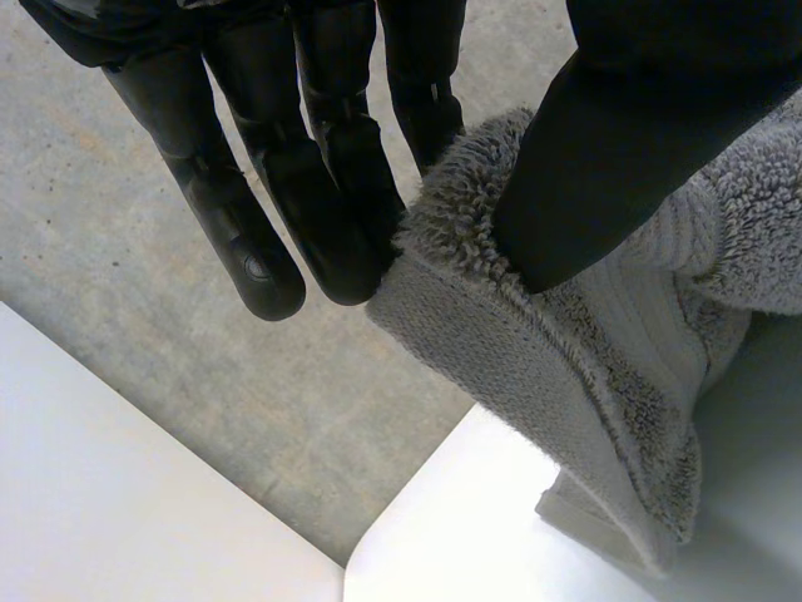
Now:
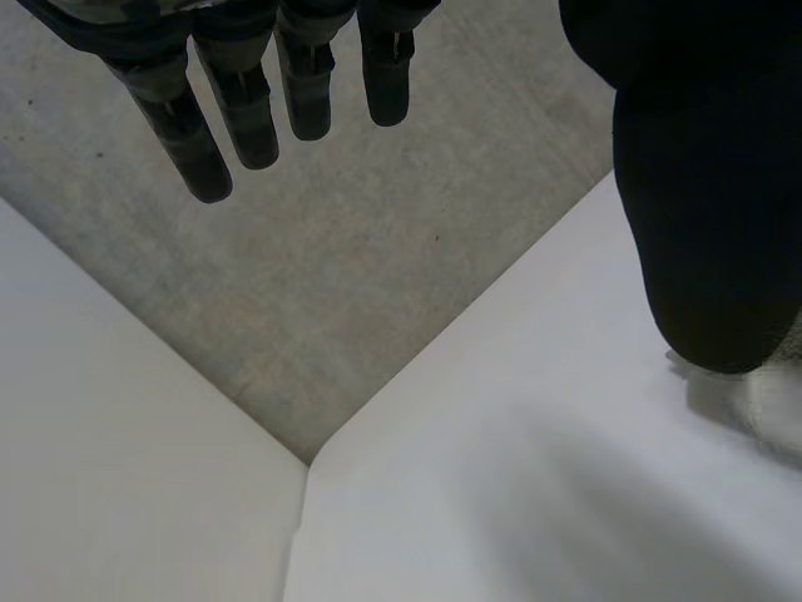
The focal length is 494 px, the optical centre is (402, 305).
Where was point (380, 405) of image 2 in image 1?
[415, 495]
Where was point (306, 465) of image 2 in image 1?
[341, 567]
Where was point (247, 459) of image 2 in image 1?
[278, 569]
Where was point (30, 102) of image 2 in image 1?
[49, 221]
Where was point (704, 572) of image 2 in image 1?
out of view
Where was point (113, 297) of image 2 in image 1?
[132, 404]
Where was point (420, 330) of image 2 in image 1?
[449, 408]
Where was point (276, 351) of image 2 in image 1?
[301, 445]
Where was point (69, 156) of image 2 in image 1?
[86, 268]
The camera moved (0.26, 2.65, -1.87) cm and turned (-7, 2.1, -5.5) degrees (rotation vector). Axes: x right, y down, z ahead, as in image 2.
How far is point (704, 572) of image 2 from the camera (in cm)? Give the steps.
Same point in image 1: out of view, so can't triangulate
Depth by eye: about 20.0 cm
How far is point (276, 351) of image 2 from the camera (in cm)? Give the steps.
Same point in image 1: (301, 445)
Lens distortion: small
Corrected for the turn = (301, 445) rotated by (7, -2.1, 5.5) degrees = (275, 372)
Shift in y = 372 - 351 = 21 px
Pixels from centre = 372 - 305 = 67 px
Depth = (focal length * move down - pixels from centre * move ahead) / shift = (494 * 2.65 - 67 * (-1.87)) / 21 = (1309.1 - (-125.29)) / 21 = 1434.39 / 21 = 68.3 cm
